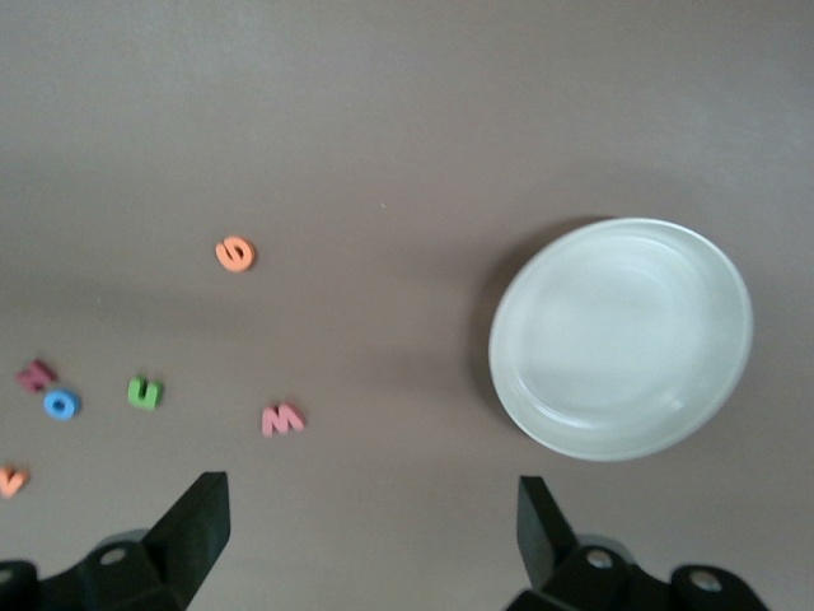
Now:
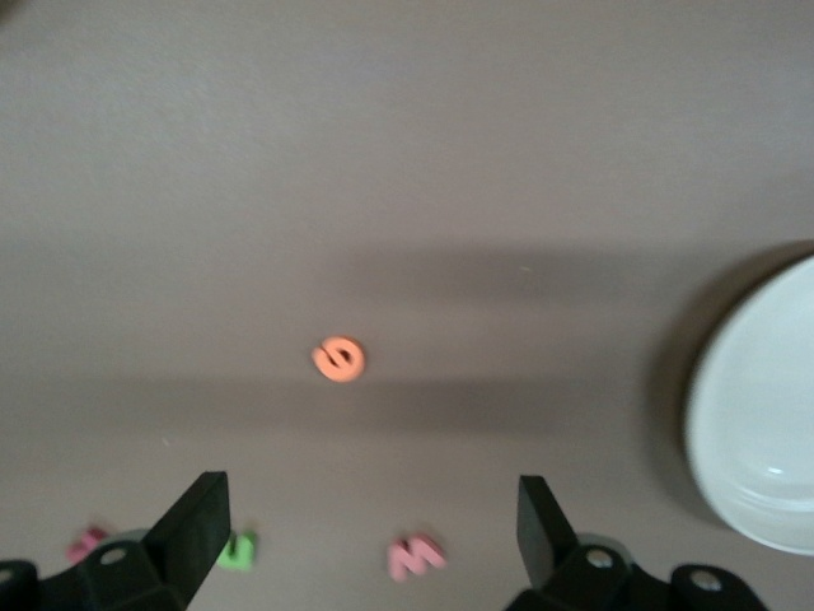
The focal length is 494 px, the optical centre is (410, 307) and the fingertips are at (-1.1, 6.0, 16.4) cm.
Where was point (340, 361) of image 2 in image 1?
[235, 256]
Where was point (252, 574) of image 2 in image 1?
[155, 415]
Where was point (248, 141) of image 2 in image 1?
[179, 75]
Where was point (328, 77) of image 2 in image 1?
[244, 34]
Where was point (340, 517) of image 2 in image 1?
[228, 380]
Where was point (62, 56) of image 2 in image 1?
out of view
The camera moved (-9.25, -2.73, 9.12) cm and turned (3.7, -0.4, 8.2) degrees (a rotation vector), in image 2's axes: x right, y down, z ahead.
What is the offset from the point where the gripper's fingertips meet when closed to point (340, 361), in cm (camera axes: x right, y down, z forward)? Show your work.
Match in image 1: (235, 256)
Lens distortion: small
Corrected for the turn = (235, 256) rotated by (-3.7, 0.4, -8.2) degrees = (236, 313)
Disparity in x = 236 - 340 = -104 px
Pixels from centre = 236 - 410 = -174 px
Depth = (focal length * move right - pixels from centre * move ahead) / disparity = (494 * (-9.25) - (-174) * 9.12) / (-104) = (-4569.5 - (-1586.88)) / (-104) = -2982.62 / (-104) = 28.7 cm
Right of the camera = (x - centre x) * depth / focal length = (340 - 410) * 28.7 / 494 = -4.1 cm
Down from the camera = (y - centre y) * depth / focal length = (361 - 307) * 28.7 / 494 = 3.1 cm
From the fingertips = (right, down, depth) - fingertips = (-4.1, 3.1, 28.7) - (-1.1, 6.0, 16.4) = (-3.0, -2.9, 12.3) cm
If I closed now, would that point be between the fingertips? no
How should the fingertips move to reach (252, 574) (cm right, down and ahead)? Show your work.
Match in image 1: (155, 415)
Lens distortion: small
Corrected for the turn = (155, 415) rotated by (-3.7, 0.4, -8.2) degrees = (175, 484)
Disparity in y = 484 - 574 = -90 px
Pixels from centre = 484 - 307 = 177 px
Depth = (focal length * move down - pixels from centre * move ahead) / disparity = (494 * (-2.73) - 177 * 9.12) / (-90) = (-1348.62 - 1614.24) / (-90) = -2962.86 / (-90) = 32.9 cm
Right of the camera: about -10.6 cm
Down from the camera: about 18.0 cm
From the fingertips = (right, down, depth) - fingertips = (-10.6, 18.0, 32.9) - (-1.1, 6.0, 16.4) = (-9.5, 12.0, 16.5) cm
If I closed now, would that point be between the fingertips? no
